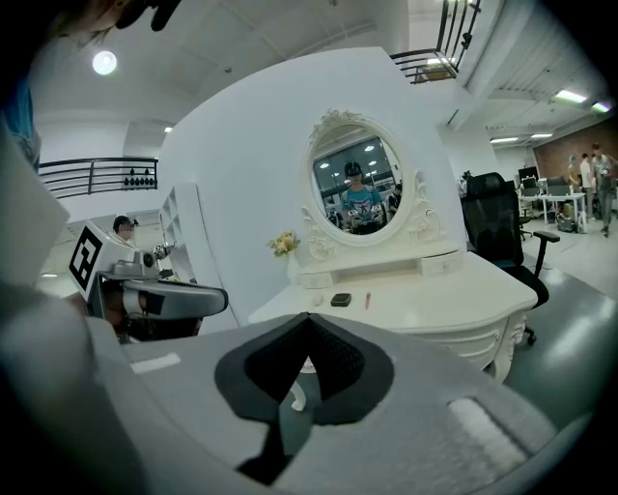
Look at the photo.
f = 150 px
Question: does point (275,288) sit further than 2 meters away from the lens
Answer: No

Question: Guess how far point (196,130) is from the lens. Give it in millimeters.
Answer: 1235 millimeters from the camera.

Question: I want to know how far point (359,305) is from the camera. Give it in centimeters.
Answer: Approximately 46.4 centimeters.

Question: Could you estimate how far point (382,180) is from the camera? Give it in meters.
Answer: Roughly 0.621 meters.

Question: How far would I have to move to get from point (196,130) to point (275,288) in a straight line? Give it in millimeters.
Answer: Looks like 2059 millimeters.

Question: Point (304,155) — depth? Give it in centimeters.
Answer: 71.4 centimeters, roughly.

